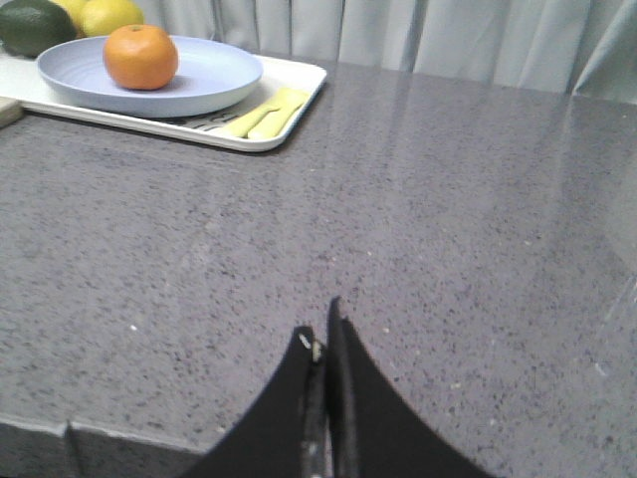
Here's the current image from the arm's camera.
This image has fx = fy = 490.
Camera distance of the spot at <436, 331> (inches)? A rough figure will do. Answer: 11 in
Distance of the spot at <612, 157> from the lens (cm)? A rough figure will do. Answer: 52 cm
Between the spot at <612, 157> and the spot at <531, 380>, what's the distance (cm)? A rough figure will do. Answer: 37 cm
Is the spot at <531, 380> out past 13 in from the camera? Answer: No
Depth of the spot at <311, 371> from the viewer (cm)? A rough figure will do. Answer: 9 cm
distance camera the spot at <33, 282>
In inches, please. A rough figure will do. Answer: 11 in
